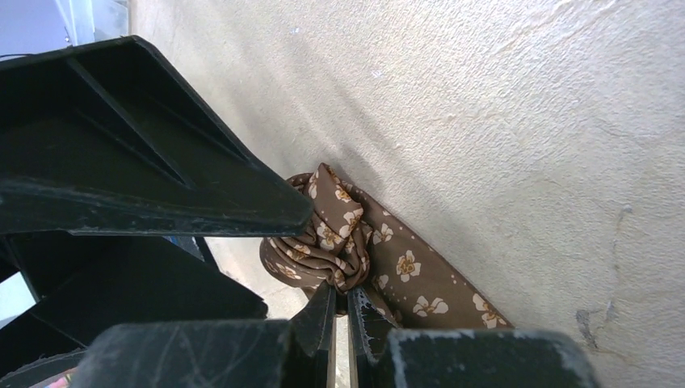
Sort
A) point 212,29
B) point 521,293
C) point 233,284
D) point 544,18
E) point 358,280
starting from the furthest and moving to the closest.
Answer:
point 212,29 → point 233,284 → point 358,280 → point 521,293 → point 544,18

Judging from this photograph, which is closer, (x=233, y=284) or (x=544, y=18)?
(x=544, y=18)

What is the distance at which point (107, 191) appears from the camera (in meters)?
0.09

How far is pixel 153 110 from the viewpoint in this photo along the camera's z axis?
11.2 centimetres

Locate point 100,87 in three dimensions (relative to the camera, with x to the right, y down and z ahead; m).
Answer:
(-0.069, -0.031, 0.096)

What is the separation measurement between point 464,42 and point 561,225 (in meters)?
0.06

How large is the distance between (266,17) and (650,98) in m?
0.16

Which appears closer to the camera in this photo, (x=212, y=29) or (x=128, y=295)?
(x=128, y=295)

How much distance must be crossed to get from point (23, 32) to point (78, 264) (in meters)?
0.67

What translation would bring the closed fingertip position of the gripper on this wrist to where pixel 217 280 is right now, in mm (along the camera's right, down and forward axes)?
(-61, 4, 23)

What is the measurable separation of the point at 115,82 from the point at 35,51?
28.21 inches

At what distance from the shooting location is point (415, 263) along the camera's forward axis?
13.1 cm

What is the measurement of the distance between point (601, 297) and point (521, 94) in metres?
0.06

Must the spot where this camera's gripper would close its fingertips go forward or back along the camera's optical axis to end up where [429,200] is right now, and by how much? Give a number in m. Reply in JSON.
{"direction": "back", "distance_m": 0.021}

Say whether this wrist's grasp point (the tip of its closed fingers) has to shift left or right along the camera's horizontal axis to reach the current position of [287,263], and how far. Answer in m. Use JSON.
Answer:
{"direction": "left", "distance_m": 0.022}

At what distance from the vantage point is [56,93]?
0.10 metres

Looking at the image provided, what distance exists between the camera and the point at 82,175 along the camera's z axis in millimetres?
89

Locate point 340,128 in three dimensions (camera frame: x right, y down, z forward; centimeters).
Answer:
(-0.4, -3.0, 15.1)

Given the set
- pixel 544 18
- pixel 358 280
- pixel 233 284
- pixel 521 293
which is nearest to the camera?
pixel 544 18

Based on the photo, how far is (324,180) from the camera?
144mm

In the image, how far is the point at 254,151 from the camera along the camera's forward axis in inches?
8.40

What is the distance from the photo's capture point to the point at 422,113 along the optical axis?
118mm

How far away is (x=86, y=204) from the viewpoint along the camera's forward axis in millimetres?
82

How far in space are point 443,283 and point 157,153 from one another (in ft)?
0.33

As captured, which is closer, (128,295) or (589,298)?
(589,298)

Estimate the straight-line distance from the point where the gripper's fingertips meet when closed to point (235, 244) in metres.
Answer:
0.16

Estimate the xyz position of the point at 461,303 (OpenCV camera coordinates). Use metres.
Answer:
(0.039, 0.036, 0.121)
